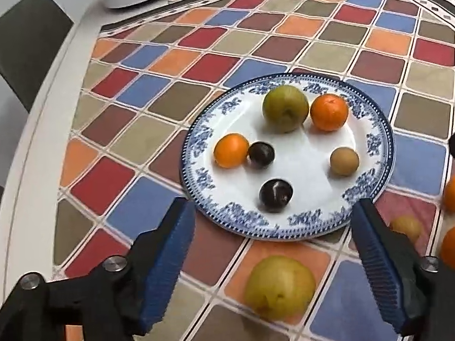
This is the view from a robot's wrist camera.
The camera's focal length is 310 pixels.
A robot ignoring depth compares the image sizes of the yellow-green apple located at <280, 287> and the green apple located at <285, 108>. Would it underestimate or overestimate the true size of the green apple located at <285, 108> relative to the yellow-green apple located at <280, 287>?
Underestimate.
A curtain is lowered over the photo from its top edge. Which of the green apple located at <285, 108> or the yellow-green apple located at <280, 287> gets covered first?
The green apple.
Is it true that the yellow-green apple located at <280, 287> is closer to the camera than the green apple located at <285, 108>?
Yes.
